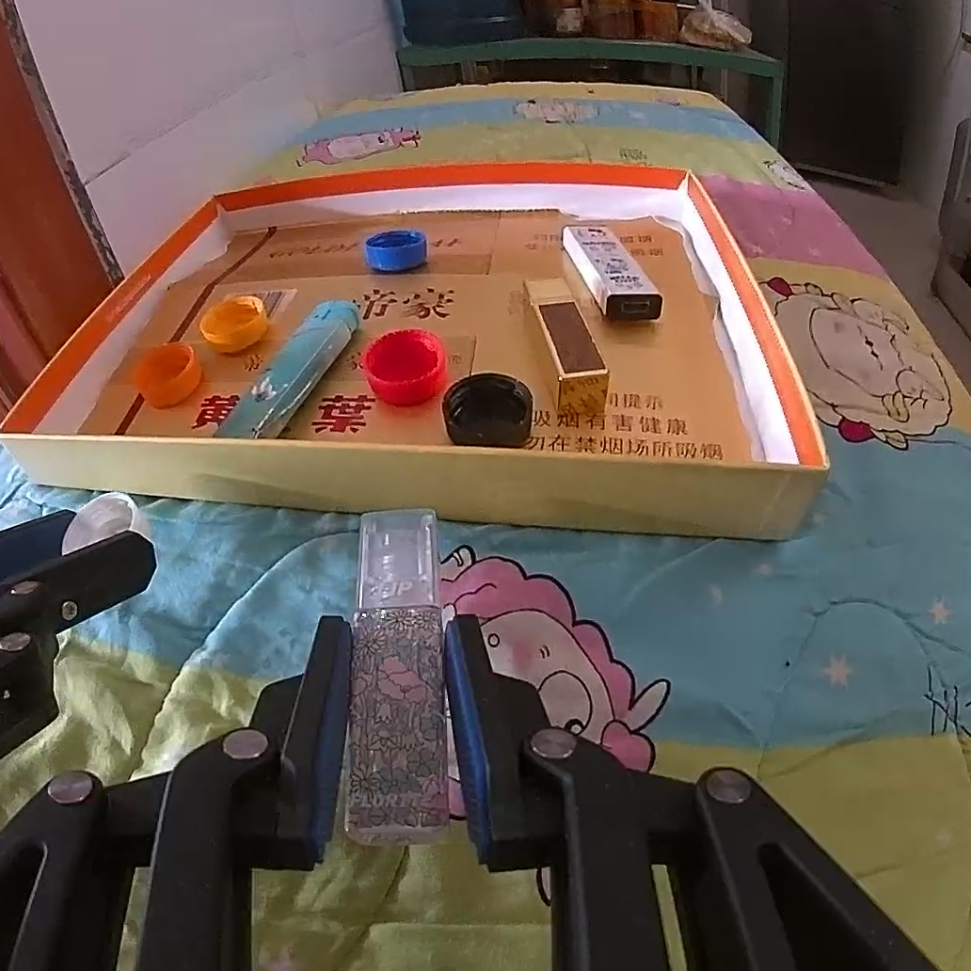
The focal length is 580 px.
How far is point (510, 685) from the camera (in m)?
0.097
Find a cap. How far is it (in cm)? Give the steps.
Location: (488, 409)
Edge pixels: (442, 407), (531, 412)
Size in the image = √((531 - 442)² + (412 - 407)²) = 89 px
True size ≈ 3.0 cm
Distance from the camera = focal length × true size / size in the image = 580 × 3.0 / 89 = 19.6 cm
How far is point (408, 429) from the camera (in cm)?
20.3
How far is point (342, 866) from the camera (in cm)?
11.5
